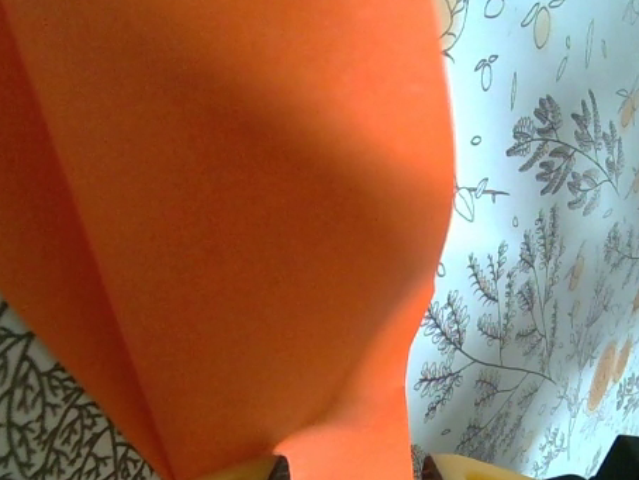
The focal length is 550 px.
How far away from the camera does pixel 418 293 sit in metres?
0.110

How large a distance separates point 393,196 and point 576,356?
176 millimetres

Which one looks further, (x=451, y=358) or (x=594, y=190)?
(x=594, y=190)

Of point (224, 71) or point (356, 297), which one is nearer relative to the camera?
point (224, 71)

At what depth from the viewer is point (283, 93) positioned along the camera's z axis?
75mm

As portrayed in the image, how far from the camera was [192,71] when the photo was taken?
66 millimetres

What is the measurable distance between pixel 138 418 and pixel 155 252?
23 mm

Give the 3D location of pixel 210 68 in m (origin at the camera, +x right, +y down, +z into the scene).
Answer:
(-0.013, -0.020, 0.068)

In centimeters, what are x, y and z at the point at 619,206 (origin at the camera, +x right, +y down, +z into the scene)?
(12.6, -1.4, 22.4)

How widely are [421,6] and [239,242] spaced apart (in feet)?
0.173

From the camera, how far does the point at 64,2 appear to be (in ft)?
0.184

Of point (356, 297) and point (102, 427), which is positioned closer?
point (102, 427)

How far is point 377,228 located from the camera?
0.092m

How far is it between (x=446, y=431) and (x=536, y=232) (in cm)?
6.4

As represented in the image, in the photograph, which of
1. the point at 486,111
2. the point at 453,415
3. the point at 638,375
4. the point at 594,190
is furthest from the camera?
the point at 638,375

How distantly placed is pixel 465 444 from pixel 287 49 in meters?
0.129

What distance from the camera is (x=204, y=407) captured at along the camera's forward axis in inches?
3.07

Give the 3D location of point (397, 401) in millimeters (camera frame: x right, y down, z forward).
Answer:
(16, 33, 109)

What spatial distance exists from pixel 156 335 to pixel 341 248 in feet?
0.103

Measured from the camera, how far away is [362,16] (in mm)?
83

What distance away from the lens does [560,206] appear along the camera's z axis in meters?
0.172

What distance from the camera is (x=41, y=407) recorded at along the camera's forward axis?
63 mm

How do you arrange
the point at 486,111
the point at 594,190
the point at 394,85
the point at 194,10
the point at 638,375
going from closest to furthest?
1. the point at 194,10
2. the point at 394,85
3. the point at 486,111
4. the point at 594,190
5. the point at 638,375
